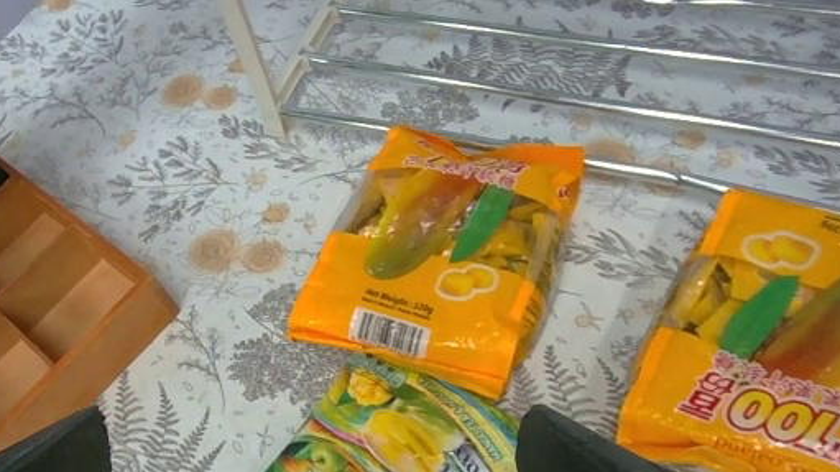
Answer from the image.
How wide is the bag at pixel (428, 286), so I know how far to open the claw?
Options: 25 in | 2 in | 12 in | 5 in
5 in

